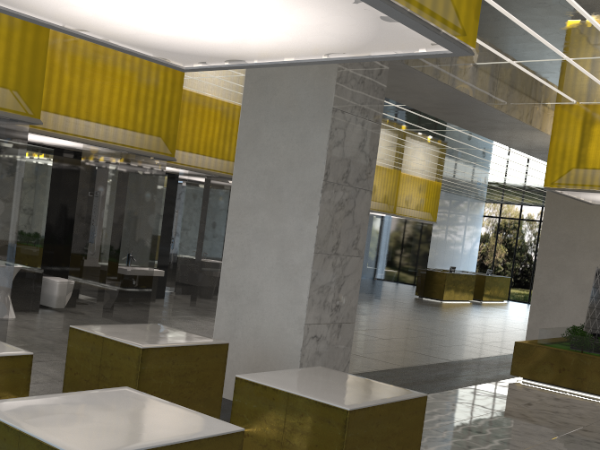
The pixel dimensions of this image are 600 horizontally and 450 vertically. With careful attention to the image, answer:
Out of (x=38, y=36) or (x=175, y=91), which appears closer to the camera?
(x=38, y=36)

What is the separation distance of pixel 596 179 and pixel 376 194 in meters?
17.9

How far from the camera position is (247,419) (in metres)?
7.34

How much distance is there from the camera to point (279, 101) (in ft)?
37.0

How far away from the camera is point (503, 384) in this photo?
16.7m

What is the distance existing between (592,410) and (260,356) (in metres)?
7.37

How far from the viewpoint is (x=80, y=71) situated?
14636 millimetres

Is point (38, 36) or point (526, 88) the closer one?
point (38, 36)

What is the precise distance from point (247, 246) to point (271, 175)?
1.11 meters

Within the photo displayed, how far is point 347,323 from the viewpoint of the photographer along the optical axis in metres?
11.7

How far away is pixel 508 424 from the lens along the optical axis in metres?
12.7

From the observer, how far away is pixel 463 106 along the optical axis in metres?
15.3

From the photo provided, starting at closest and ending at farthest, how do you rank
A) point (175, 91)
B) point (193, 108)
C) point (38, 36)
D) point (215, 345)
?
point (215, 345), point (38, 36), point (175, 91), point (193, 108)

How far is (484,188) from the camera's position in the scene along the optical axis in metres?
40.6

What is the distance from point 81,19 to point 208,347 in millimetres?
4401

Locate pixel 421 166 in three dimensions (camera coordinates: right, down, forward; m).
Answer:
(4.84, -2.37, 32.78)

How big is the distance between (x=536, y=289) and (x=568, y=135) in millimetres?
7128

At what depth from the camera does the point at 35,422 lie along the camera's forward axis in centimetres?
481

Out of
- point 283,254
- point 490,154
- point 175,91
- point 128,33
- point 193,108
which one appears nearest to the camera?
point 128,33

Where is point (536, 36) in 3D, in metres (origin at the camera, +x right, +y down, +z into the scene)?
(3.44, -2.78, 12.23)

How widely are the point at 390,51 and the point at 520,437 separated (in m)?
7.60

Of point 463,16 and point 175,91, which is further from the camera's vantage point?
point 175,91

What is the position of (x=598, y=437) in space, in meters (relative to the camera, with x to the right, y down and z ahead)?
(4.60, 3.35, 12.85)
